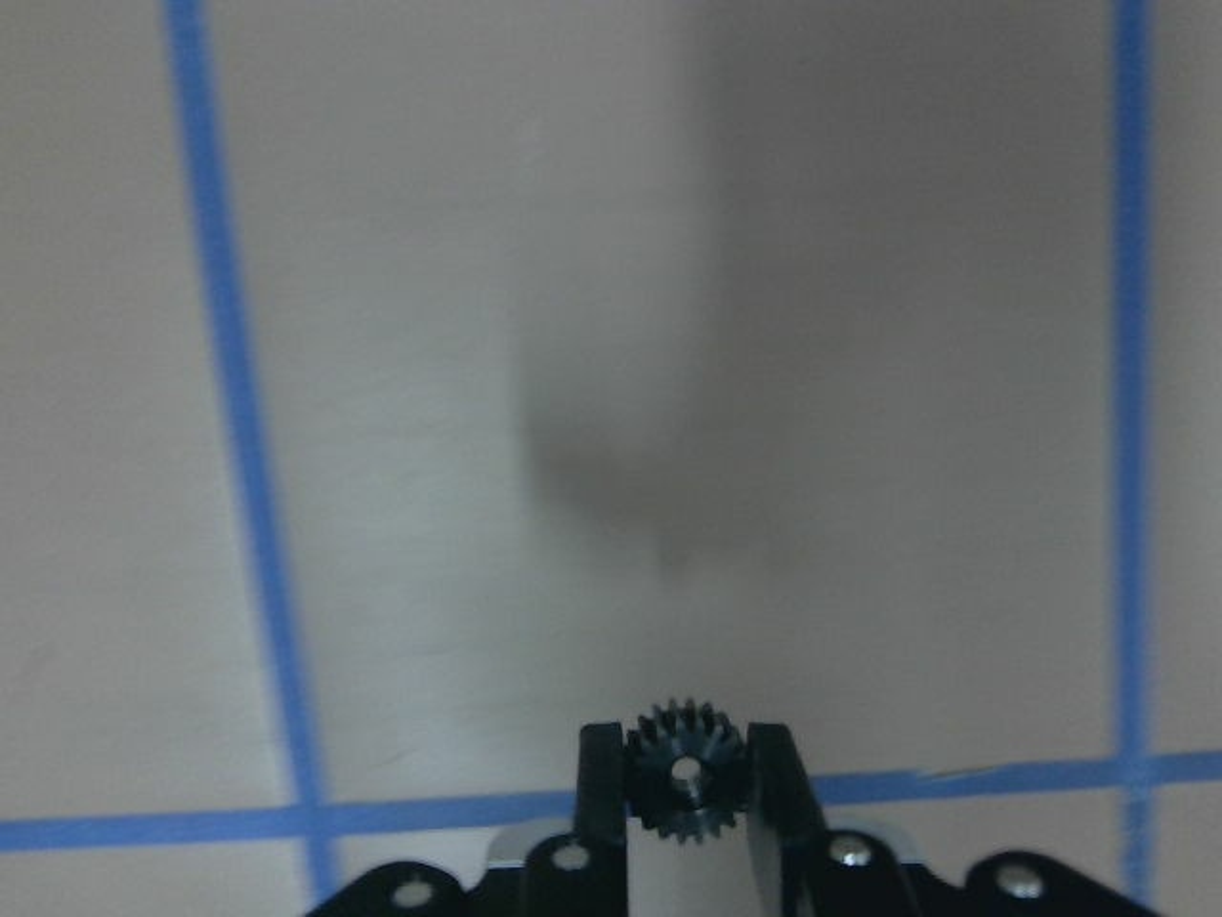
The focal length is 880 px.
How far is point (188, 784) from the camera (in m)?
0.247
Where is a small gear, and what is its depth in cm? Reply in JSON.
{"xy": [690, 772], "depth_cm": 15.2}
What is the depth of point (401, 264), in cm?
22.5
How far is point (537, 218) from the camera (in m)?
0.224
